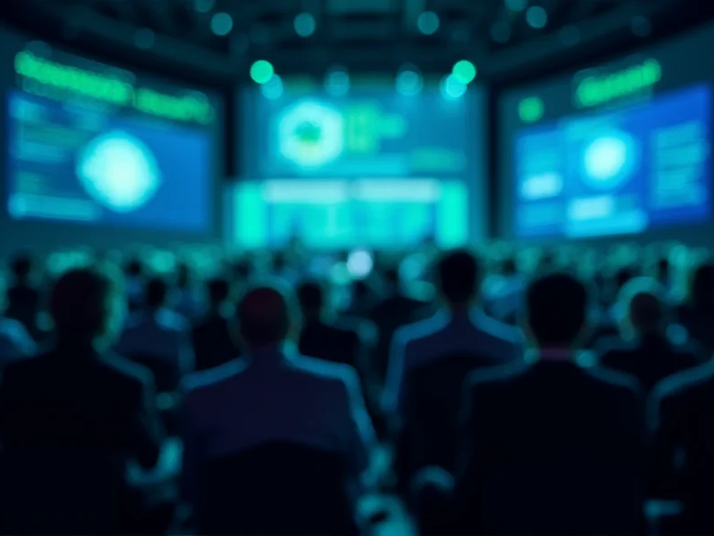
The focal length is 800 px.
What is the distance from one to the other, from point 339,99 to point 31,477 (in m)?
14.9

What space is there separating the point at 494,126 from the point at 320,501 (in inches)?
599

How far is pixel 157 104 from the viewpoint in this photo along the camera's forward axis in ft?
48.6

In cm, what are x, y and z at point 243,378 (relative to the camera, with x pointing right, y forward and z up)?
(-30, 209, -29)

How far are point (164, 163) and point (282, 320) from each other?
1321 centimetres

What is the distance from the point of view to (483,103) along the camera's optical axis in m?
16.4

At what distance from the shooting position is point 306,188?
53.7 ft

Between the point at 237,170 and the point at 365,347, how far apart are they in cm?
1277

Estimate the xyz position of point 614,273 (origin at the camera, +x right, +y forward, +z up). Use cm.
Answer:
(228, 712, -5)

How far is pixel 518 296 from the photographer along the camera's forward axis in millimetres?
5771

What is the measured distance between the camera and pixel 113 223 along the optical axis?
45.1ft

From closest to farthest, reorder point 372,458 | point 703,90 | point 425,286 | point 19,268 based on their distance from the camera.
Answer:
point 372,458 < point 19,268 < point 425,286 < point 703,90

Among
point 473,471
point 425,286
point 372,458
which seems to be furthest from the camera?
point 425,286

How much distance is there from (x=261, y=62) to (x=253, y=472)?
15652mm

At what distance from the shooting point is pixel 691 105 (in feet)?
38.0

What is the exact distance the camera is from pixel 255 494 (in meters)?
1.90

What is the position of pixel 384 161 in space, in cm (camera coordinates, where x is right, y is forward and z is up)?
(55, 1611, 214)

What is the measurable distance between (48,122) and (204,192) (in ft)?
13.6

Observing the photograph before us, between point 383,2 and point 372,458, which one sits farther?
point 383,2

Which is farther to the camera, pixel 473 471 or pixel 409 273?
pixel 409 273

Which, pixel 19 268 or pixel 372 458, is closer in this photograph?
pixel 372 458

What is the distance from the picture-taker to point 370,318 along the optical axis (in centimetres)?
533

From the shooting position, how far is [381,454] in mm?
4926
